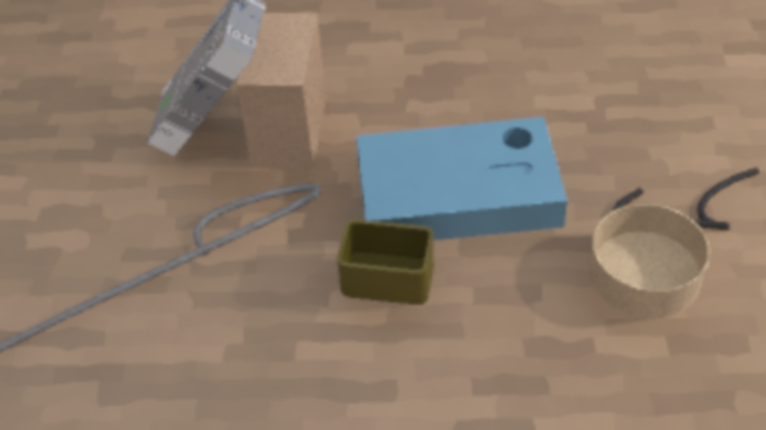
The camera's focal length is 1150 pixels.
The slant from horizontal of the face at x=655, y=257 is 0°.
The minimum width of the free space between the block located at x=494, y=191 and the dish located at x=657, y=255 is 3.3 centimetres.
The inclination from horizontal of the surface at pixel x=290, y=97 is 89°.
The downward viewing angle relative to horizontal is 49°.
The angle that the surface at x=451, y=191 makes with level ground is 0°.
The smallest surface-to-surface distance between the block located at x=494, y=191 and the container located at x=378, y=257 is 0.6 centimetres.
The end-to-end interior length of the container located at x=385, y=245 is 6.4 centimetres.
